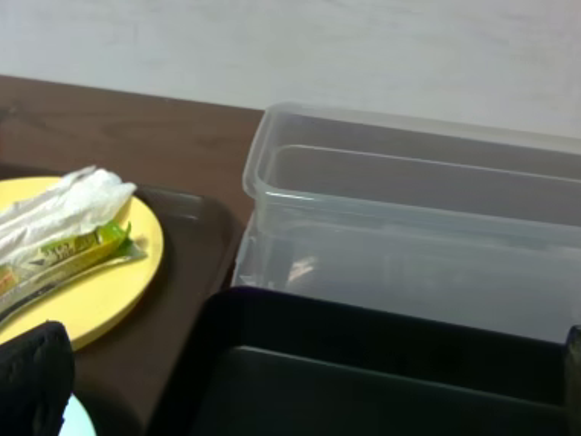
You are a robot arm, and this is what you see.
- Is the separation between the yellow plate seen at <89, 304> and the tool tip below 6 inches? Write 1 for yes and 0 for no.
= 0
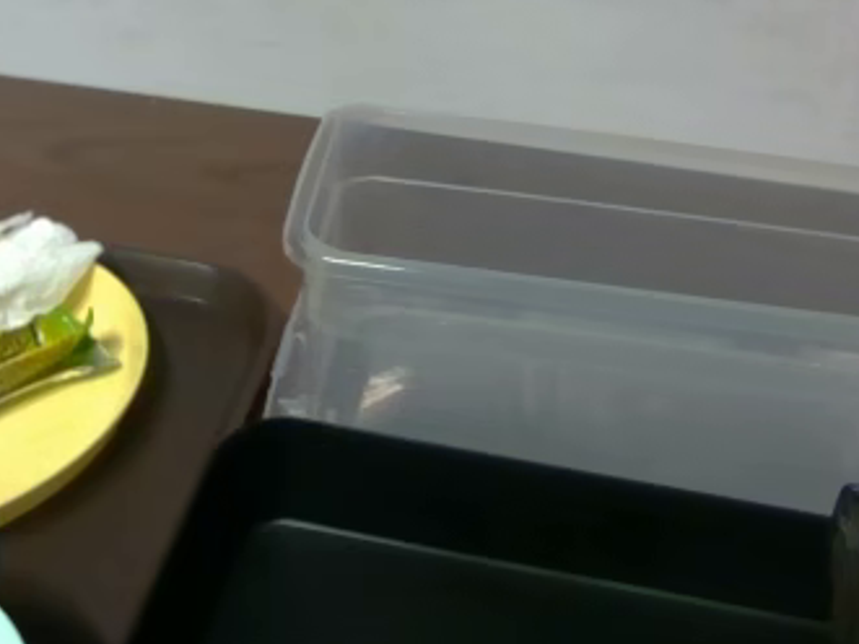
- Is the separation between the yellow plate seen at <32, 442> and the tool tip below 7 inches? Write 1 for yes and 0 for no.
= 0
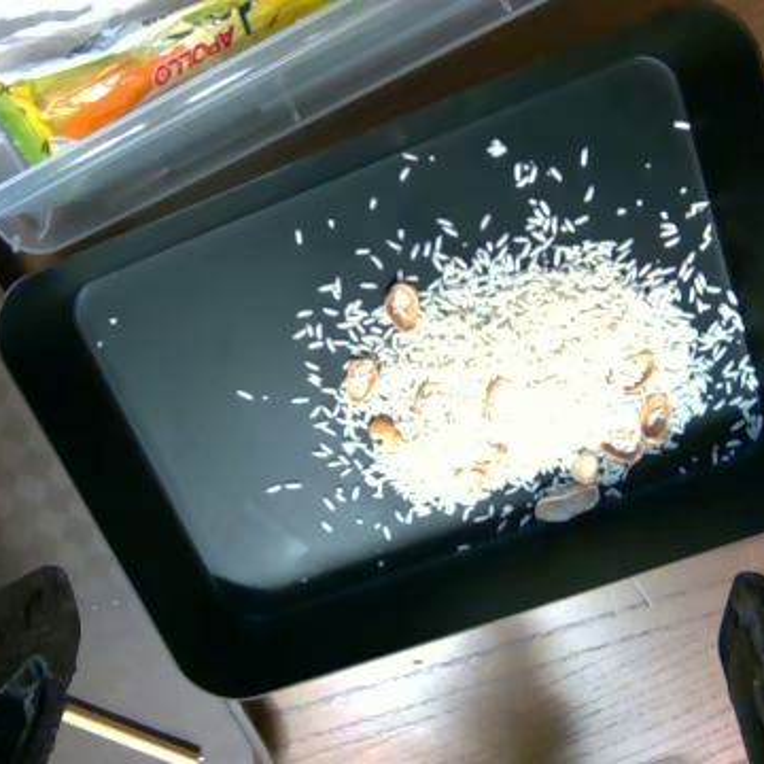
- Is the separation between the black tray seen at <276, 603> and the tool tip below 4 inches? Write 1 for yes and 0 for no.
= 0
